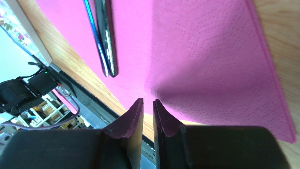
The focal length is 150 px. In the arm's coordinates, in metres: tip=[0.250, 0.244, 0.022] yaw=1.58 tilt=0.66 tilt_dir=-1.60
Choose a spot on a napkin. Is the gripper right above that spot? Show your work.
Napkin: pixel (204, 53)
Going straight down, the gripper lands at: (153, 94)
Error right in the picture ≈ 0.037 m
Error up in the picture ≈ 0.072 m
Picture right, in the arm's axes = (cos(yaw), sin(yaw)) = (cos(1.58), sin(1.58)) = (-0.009, 1.000)
Picture up, in the arm's axes = (-sin(yaw), cos(yaw)) = (-1.000, -0.009)
Move = error right * picture right + error up * picture up = 0.037 * (-0.009, 1.000) + 0.072 * (-1.000, -0.009) = (-0.072, 0.036) m
New position = tip + move = (0.250, 0.244) + (-0.072, 0.036) = (0.178, 0.280) m
Length of the move = sqrt((-0.072)^2 + 0.036^2) = 0.080 m
Lined up (within 0.02 m)? 0.080 >= 0.02, so no
